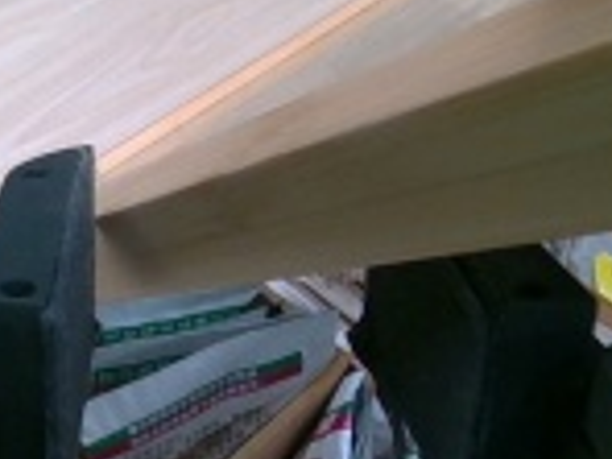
**What's nearer the camera in this picture, the spot at x=337, y=179 or the spot at x=378, y=291?**
the spot at x=337, y=179

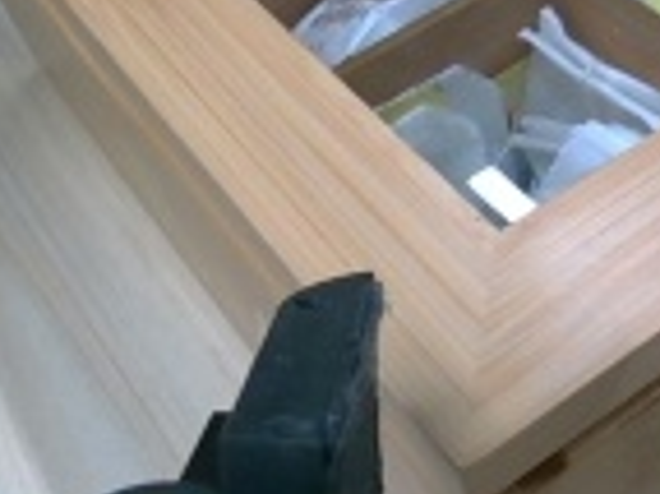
**What's nearer the camera in this picture, the spot at x=126, y=219 or the spot at x=6, y=53?**
the spot at x=126, y=219

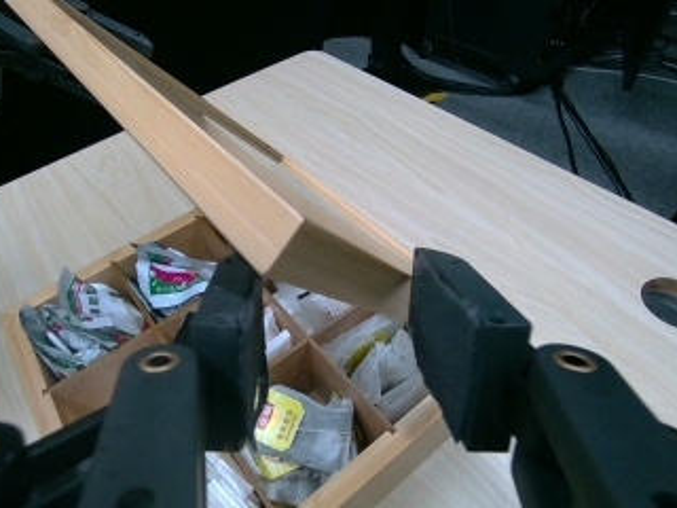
**What's nearer the camera in this picture, the spot at x=30, y=70 or the spot at x=225, y=49?**
the spot at x=30, y=70

